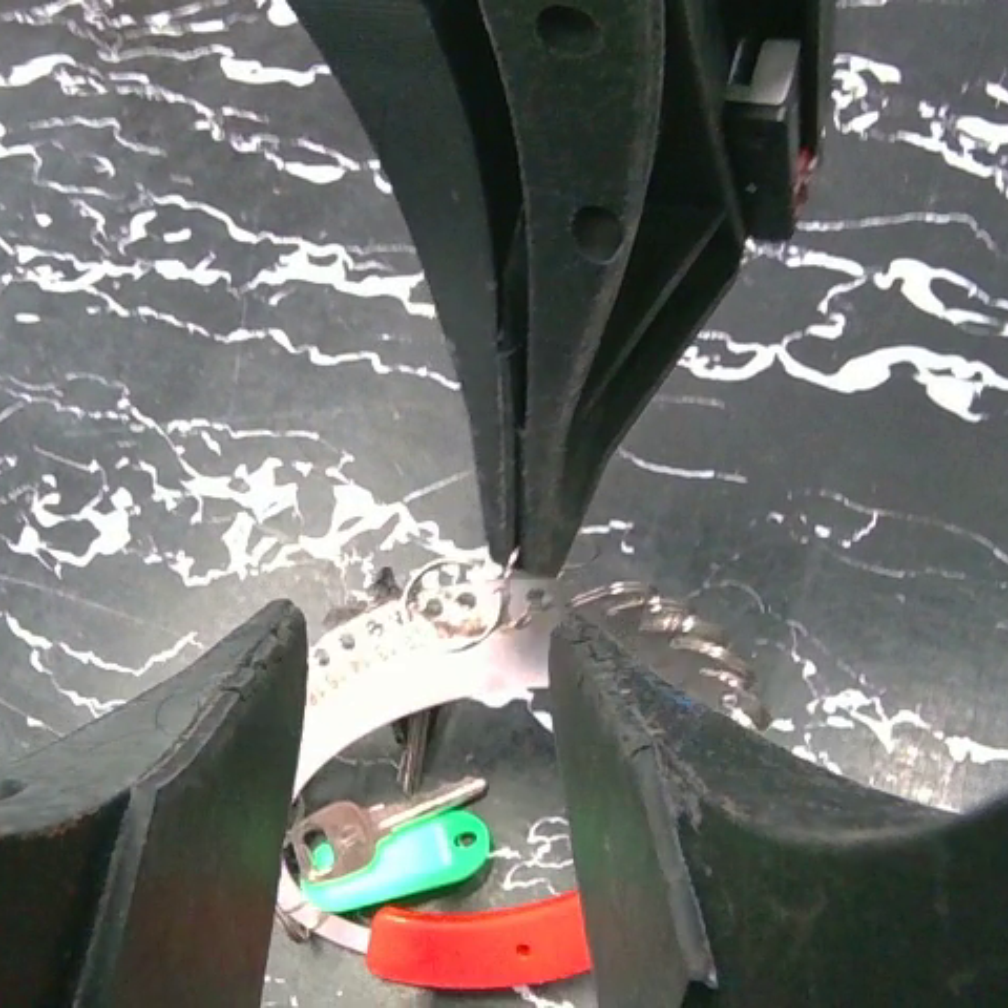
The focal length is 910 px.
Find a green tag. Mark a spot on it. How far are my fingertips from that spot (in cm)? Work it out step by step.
Where the fingertips would meet: at (424, 621), depth ≈ 14.9 cm
Green tag: at (433, 851), depth ≈ 22.6 cm
Ahead = object depth − fingertip depth = 22.6 − 14.9 = 7.7 cm
Right of the fingertips ≈ 0.1 cm
Down from the fingertips ≈ 6.7 cm
Straight-line distance = √(ahead² + right² + down²) = √(7.7² + 0.1² + 6.7²) = 10.2 cm
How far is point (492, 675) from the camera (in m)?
0.203
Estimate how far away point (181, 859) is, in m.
0.077
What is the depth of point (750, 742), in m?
0.087
